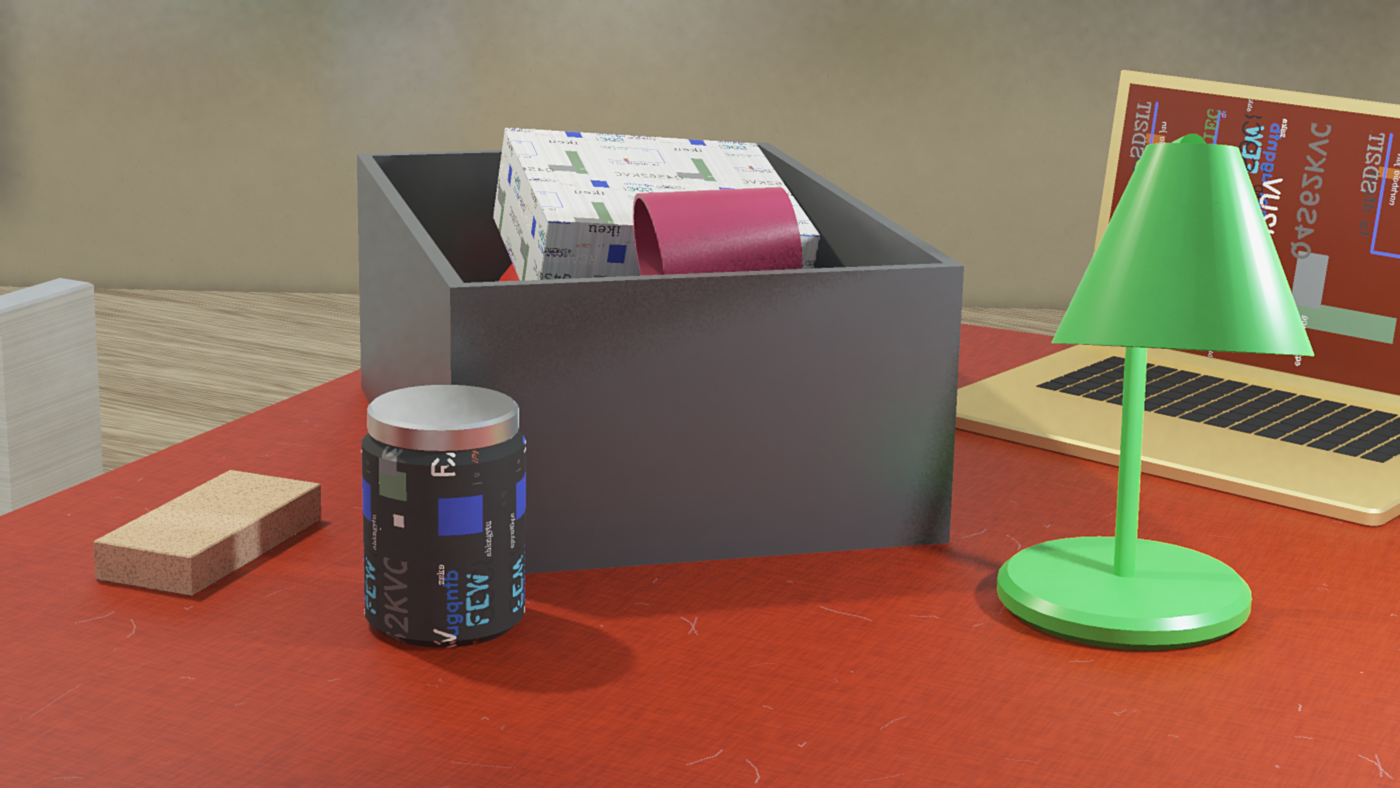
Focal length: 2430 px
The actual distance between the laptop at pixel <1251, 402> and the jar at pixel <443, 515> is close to 2 ft.
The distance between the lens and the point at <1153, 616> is 4 ft.
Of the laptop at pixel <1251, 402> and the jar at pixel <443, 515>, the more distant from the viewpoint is the laptop.
